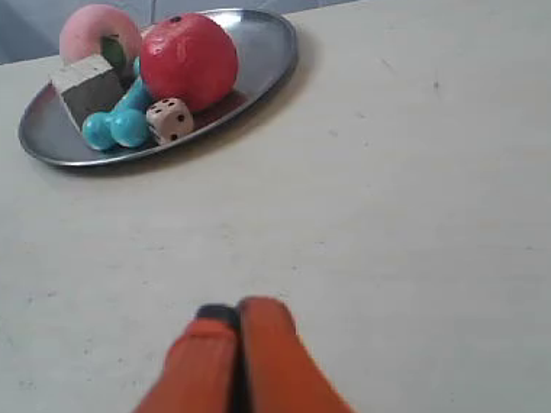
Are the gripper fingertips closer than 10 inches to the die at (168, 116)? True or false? false
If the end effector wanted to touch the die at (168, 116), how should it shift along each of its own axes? left: 2.0 inches, then down: 3.2 inches, then forward: 16.4 inches
